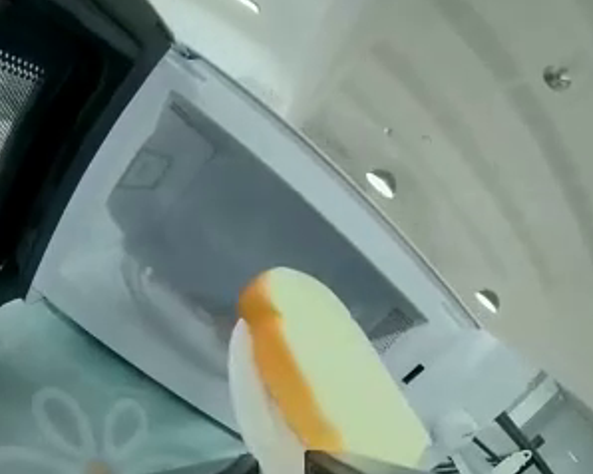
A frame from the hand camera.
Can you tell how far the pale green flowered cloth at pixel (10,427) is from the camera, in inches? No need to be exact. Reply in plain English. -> The pale green flowered cloth at pixel (10,427) lies at roughly 5 inches from the camera.
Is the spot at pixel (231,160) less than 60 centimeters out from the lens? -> yes
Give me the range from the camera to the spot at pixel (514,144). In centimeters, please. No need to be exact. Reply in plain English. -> The spot at pixel (514,144) appears at a camera distance of 319 centimeters.
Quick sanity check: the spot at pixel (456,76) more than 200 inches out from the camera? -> no
